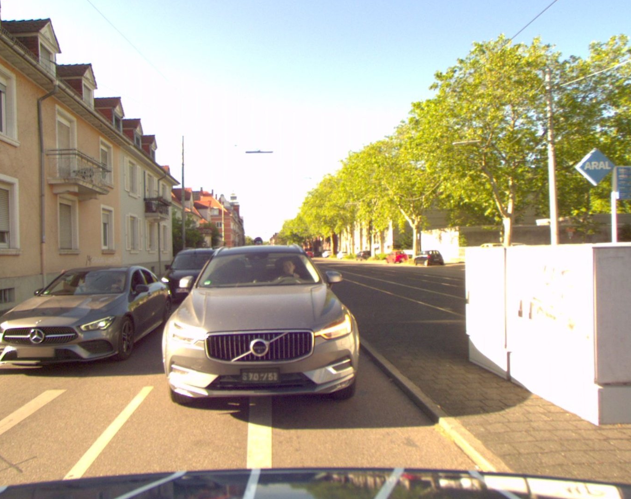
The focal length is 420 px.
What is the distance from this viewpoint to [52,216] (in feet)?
44.6

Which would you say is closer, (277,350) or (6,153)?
(277,350)

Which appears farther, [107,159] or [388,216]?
[388,216]

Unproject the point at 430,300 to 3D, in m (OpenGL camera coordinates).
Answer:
(3.16, -1.50, -12.87)

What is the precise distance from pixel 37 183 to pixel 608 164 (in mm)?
28619

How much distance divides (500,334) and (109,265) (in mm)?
18463

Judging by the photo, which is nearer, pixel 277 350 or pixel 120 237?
pixel 277 350

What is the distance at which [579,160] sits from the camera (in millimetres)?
30763

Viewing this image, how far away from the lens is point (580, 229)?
46103 mm

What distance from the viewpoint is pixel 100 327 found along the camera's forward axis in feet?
17.9

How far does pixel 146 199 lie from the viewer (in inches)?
1010

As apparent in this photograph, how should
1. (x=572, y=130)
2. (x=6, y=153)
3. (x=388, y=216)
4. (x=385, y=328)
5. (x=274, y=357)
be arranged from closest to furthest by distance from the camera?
(x=274, y=357)
(x=385, y=328)
(x=6, y=153)
(x=572, y=130)
(x=388, y=216)

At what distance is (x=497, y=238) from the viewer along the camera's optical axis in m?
46.8

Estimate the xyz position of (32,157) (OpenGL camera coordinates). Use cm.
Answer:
(-910, 294, -1235)

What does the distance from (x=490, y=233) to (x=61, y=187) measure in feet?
139

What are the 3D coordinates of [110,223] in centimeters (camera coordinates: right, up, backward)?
(-1027, 127, -1962)

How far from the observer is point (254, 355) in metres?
3.49

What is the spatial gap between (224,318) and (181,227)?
3760cm

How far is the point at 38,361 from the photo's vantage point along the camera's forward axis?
16.2 feet

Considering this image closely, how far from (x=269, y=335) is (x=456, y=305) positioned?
894 cm

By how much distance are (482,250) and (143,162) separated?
29.6m

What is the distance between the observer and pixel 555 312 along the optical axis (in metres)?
3.97

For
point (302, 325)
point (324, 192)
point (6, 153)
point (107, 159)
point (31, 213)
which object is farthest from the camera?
point (324, 192)
